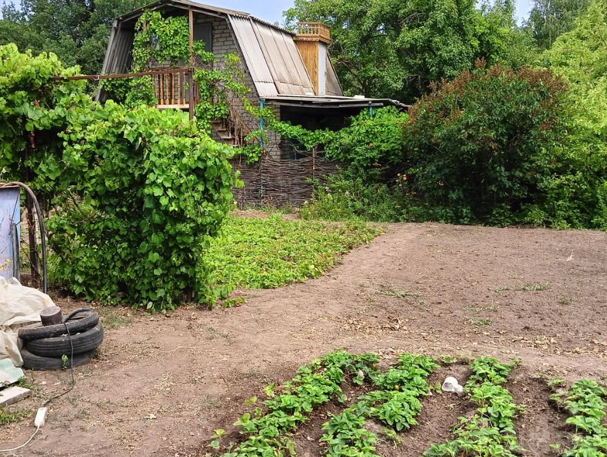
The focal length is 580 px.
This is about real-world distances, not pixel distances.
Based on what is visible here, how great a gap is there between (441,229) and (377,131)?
393 centimetres

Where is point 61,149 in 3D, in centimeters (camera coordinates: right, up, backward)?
(-306, 100, -708)

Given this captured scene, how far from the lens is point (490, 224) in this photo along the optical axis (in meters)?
14.4

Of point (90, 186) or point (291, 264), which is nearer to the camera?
point (90, 186)

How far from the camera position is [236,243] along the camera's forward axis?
10794 millimetres

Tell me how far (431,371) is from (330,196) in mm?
11141

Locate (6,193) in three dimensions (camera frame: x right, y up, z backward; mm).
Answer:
(-3186, 374, -5986)

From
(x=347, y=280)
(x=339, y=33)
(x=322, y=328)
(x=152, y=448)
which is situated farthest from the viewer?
(x=339, y=33)

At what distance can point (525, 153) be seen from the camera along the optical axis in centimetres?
1362

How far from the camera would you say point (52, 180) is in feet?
22.8

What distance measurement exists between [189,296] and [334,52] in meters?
23.8

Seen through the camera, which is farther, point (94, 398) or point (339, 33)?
point (339, 33)

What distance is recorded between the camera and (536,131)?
13.2 metres

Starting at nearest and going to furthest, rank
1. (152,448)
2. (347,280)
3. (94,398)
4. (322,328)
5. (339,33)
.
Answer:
(152,448) < (94,398) < (322,328) < (347,280) < (339,33)

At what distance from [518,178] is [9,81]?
11.3 m

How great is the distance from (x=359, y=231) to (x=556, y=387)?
850 cm

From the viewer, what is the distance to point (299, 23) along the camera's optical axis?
24.7 meters

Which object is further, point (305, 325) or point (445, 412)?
point (305, 325)

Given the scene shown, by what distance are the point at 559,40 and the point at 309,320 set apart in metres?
22.4

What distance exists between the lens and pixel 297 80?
71.8 ft

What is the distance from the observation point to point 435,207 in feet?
50.1

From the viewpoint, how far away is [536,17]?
38.1 metres

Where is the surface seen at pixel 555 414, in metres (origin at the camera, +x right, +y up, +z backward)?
(1.73, -1.28, -4.17)
